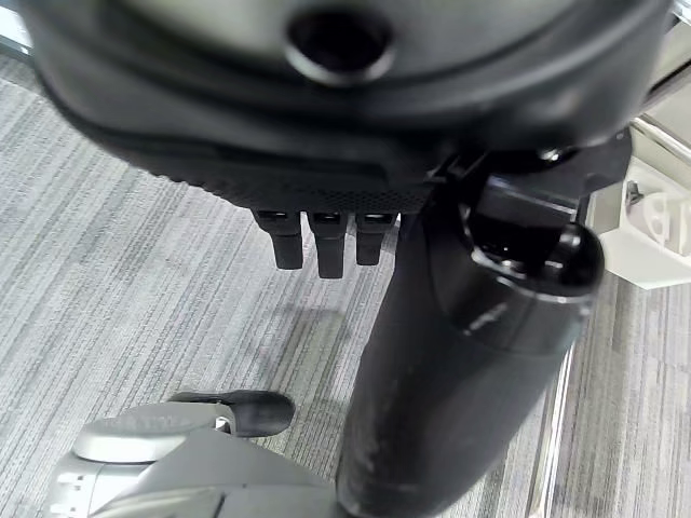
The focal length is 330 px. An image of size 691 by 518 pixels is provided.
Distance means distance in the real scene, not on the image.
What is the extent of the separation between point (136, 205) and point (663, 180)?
1056 mm

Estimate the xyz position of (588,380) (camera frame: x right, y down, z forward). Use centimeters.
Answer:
(49.3, 22.5, 71.1)

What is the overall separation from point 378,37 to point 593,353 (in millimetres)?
877

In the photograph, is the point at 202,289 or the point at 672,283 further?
the point at 672,283

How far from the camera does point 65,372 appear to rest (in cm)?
49.0

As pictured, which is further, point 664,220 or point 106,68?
point 664,220

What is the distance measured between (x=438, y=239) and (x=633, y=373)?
941 mm

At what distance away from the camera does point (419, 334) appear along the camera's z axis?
6.4cm

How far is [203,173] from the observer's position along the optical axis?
0.200 feet

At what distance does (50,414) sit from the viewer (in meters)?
0.47

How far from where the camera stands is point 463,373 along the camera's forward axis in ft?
0.20

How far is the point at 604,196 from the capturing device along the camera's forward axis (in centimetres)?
72.0

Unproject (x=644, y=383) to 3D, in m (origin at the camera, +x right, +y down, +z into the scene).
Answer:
(0.646, 0.244, 0.748)

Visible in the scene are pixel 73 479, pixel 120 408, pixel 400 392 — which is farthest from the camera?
pixel 120 408

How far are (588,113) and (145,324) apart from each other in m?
0.61

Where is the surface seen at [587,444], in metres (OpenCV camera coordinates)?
(0.470, 0.345, 0.681)

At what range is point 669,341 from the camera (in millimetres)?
793

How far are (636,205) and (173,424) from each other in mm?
913

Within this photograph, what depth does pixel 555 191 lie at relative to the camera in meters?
0.06

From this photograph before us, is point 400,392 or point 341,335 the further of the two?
point 341,335

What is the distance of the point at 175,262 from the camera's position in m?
0.55

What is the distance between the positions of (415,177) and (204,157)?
0.120 ft

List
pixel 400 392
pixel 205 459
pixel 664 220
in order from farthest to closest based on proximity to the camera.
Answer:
pixel 664 220
pixel 205 459
pixel 400 392
